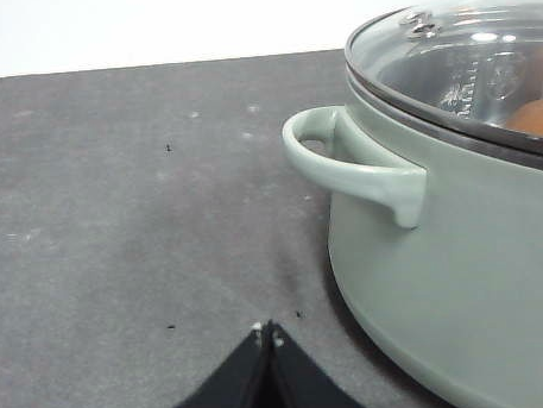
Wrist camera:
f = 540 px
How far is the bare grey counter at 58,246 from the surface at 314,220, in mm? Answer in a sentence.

Measured in 3D, the distance from the bare grey counter at 58,246 to the surface at 314,220 is 184 millimeters.

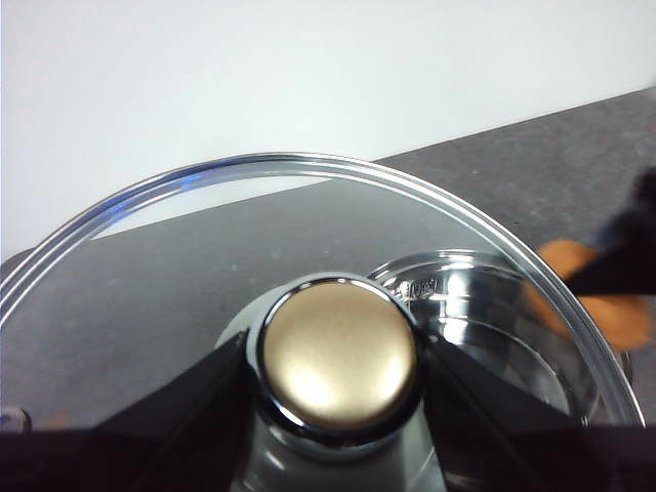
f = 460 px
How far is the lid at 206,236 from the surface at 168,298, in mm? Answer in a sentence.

Measured in 3D, the distance from the lid at 206,236 to the surface at 168,298 is 149 millimeters.

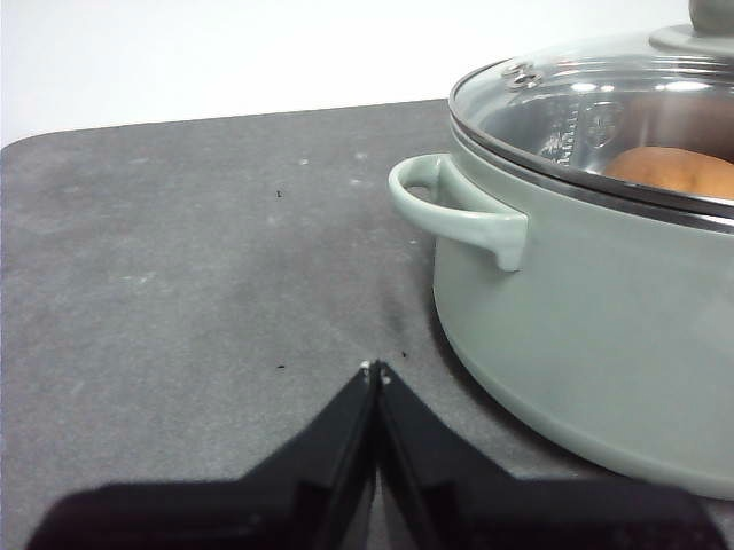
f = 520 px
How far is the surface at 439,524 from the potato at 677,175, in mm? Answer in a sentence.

Measured in 3D, the distance from the surface at 439,524 to the potato at 677,175 is 263 millimeters.

